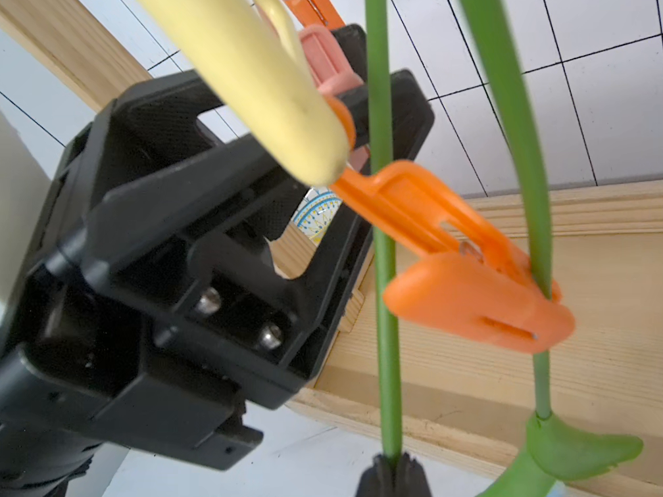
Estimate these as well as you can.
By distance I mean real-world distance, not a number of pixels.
direct distance point (x=115, y=122)–point (x=62, y=248) = 5.0 centimeters
distance camera to point (x=43, y=0) = 33.6 centimeters
sensor-to-point (x=656, y=46) distance = 33.4 centimeters
camera range to point (x=62, y=248) = 11.4 centimeters
point (x=11, y=443) z-depth = 13.5 centimeters
camera-to-point (x=115, y=122) distance = 14.8 centimeters
point (x=599, y=369) depth from viewpoint = 32.5 centimeters
